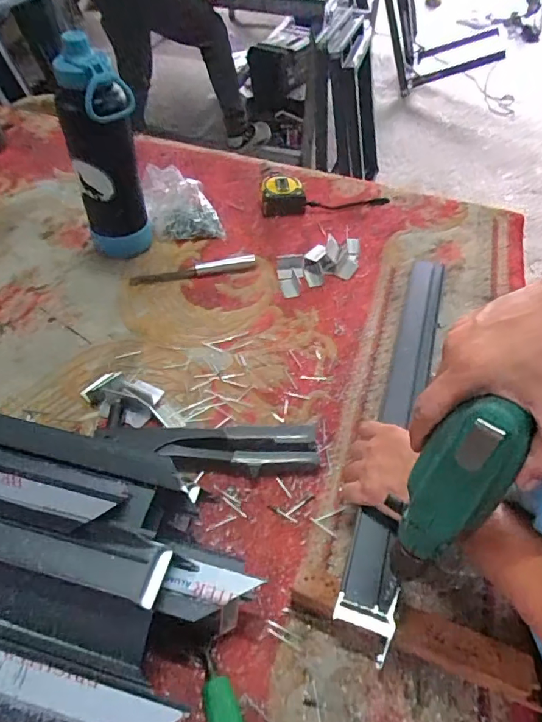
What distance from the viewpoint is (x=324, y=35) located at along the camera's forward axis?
1.818 m

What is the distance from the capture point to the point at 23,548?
0.404 metres

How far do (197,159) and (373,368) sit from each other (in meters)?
0.590

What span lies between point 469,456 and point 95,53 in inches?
23.89

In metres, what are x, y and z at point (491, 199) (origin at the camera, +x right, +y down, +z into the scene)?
(1.129, -0.824, 2.484)

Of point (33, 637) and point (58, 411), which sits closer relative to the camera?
point (33, 637)

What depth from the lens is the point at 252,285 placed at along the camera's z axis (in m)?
0.752

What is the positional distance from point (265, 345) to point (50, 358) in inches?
11.33

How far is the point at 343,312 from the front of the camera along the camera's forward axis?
0.728 meters

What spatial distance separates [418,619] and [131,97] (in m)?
0.666

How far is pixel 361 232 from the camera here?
0.846 m

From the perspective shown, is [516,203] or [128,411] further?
[516,203]

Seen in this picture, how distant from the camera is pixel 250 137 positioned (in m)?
2.285

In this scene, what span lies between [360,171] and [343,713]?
2582 mm

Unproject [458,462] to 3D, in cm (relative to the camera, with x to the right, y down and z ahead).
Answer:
(11.3, 6.2, 29.3)

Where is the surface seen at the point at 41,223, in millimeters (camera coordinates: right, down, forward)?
(-396, -236, 836)

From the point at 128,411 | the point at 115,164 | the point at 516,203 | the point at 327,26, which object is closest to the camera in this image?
the point at 128,411

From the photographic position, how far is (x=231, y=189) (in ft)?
2.972

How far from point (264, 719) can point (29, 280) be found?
0.653 meters

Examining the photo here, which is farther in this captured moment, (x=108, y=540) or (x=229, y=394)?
(x=229, y=394)

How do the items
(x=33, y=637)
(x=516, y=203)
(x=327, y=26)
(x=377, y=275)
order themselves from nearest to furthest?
(x=33, y=637), (x=377, y=275), (x=327, y=26), (x=516, y=203)

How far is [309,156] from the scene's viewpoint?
2524 mm

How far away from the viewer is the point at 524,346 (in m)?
0.283
